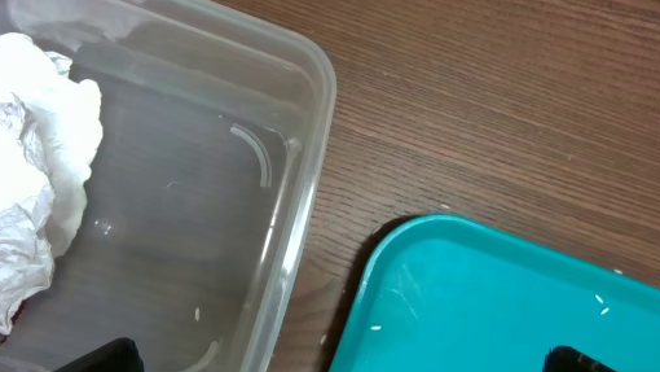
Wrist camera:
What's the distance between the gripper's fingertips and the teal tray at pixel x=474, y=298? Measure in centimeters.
18.6 centimeters.
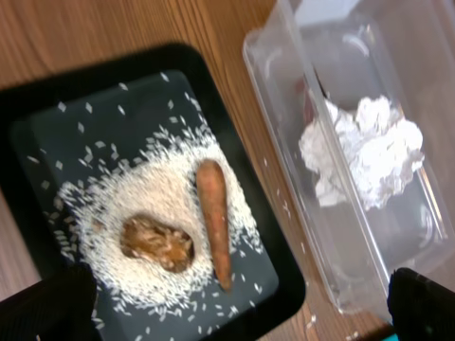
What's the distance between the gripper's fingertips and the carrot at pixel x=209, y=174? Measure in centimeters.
19.0 centimeters.
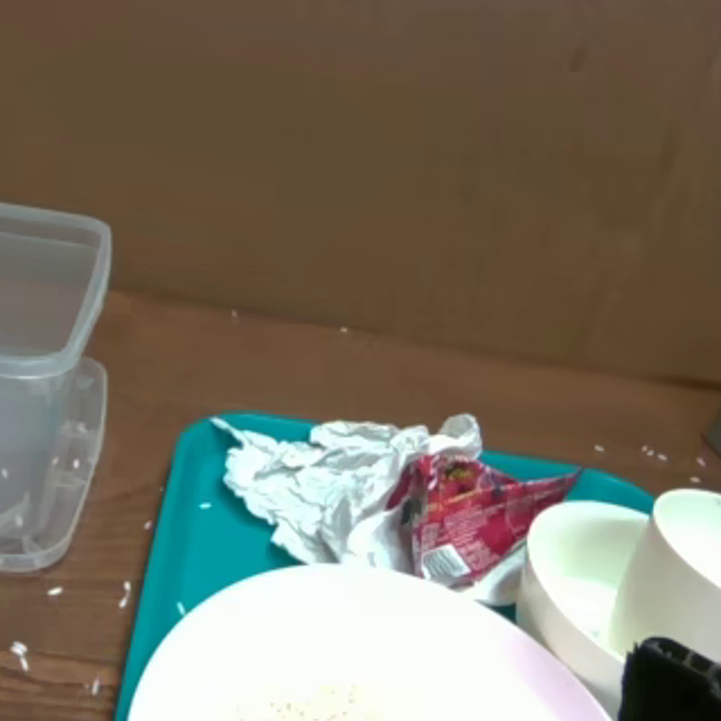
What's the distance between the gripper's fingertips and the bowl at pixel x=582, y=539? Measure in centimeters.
29.9 centimeters.
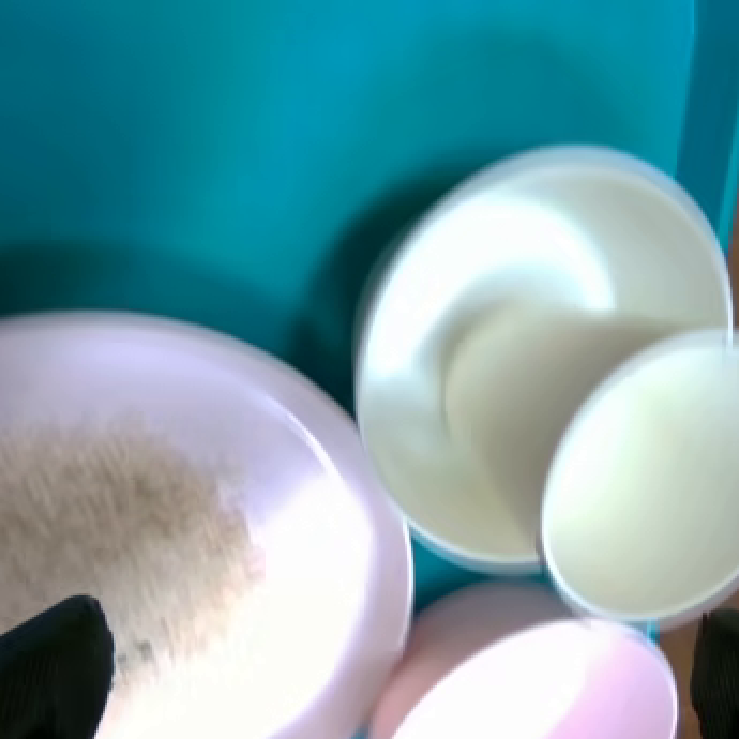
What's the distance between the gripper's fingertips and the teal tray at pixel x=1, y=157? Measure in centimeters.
16.1 centimeters.
